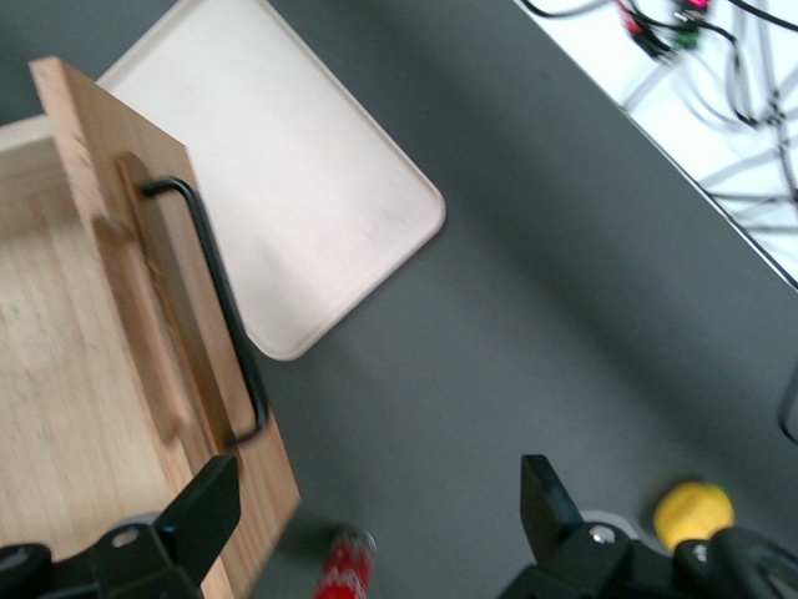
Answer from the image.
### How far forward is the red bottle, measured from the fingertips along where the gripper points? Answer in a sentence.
The red bottle lies ahead of the gripper tips, along the gripper axis, by 29.8 centimetres.

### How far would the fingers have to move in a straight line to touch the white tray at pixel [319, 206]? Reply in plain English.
Straight-line range from the fingertips to the white tray: 43.5 centimetres.

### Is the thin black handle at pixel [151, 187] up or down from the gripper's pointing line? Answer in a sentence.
In the end effector's frame, pointing straight at the thin black handle at pixel [151, 187] requires the gripper to move up.

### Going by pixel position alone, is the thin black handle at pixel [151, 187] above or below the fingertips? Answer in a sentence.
In the image, the thin black handle at pixel [151, 187] is above the fingertips.

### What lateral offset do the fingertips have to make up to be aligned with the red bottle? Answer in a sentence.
The sideways correction needed to align the end effector with the red bottle is 5.0 centimetres left.

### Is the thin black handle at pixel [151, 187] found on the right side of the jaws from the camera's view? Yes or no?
No.

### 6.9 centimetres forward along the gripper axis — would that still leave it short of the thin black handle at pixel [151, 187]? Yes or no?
Yes.

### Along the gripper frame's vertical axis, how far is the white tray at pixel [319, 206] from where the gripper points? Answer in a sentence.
In the end effector's frame, the vertical correction needed to align with the white tray at pixel [319, 206] is 10.9 centimetres up.

